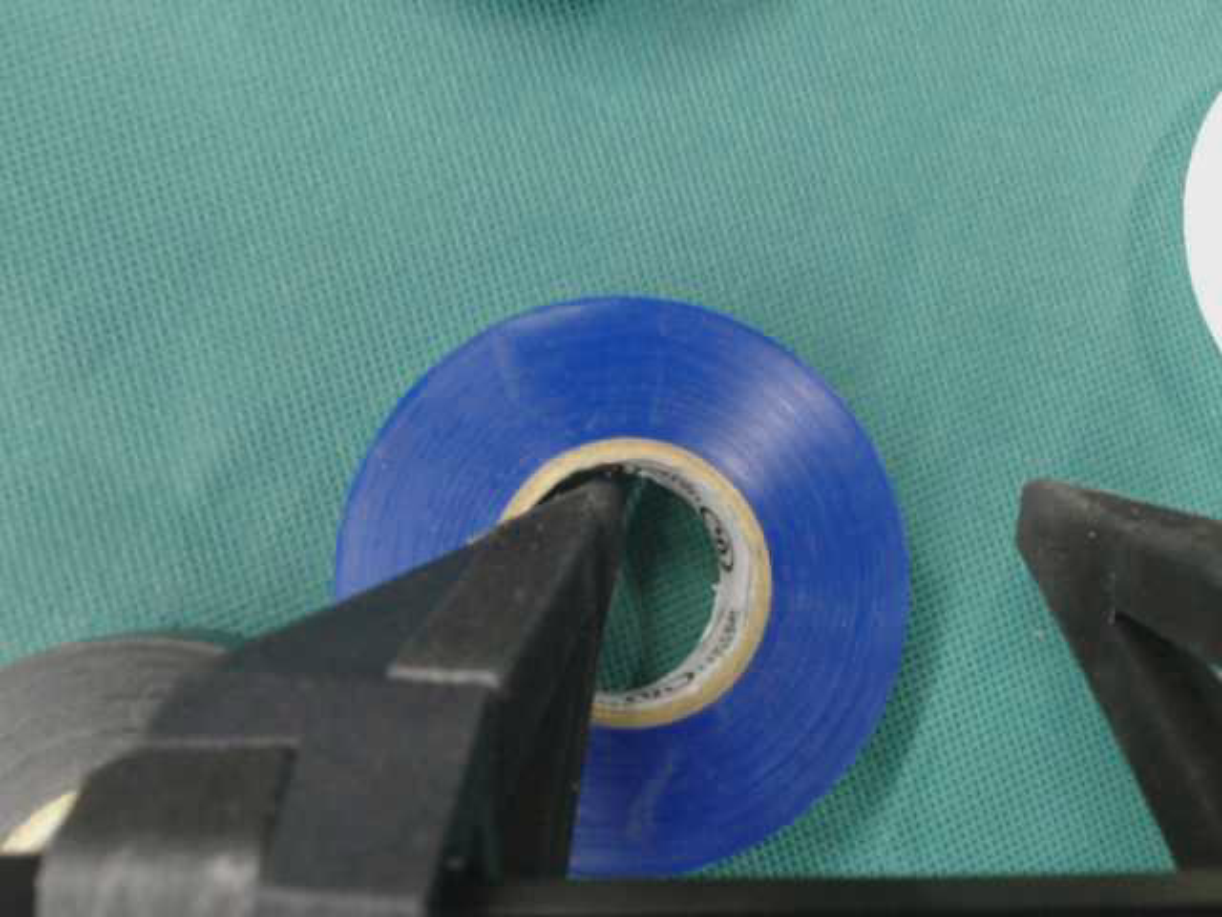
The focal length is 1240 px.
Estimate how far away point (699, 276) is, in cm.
18.0
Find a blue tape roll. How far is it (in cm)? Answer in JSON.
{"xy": [762, 726], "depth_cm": 15.8}
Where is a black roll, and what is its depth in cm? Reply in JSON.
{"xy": [75, 707], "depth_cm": 14.6}
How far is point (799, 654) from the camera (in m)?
0.159
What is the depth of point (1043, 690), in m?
0.185
